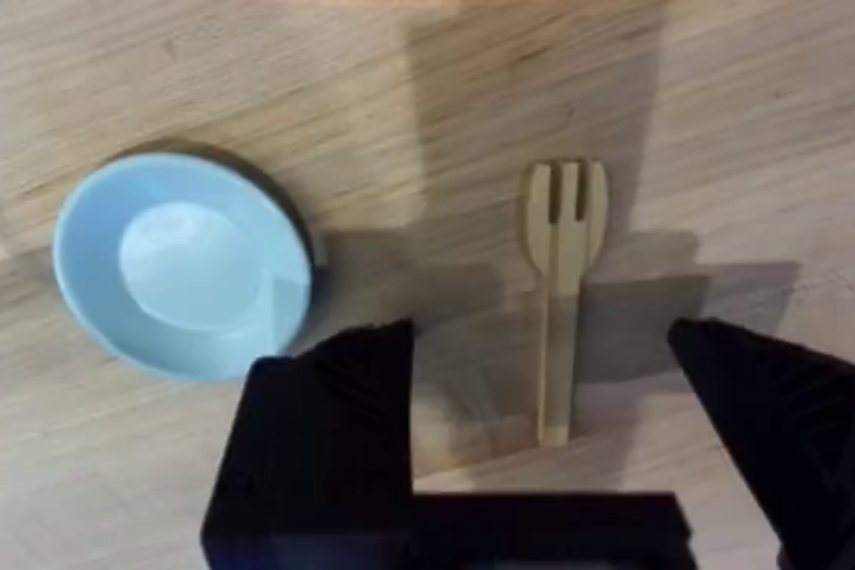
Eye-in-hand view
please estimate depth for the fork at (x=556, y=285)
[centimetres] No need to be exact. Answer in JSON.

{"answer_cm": 20}

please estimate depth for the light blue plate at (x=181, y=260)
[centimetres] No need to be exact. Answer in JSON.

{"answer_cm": 19}

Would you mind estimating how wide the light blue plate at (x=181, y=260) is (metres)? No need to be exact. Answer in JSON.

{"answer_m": 0.08}

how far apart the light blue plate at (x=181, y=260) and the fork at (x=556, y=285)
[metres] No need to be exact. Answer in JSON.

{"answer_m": 0.12}

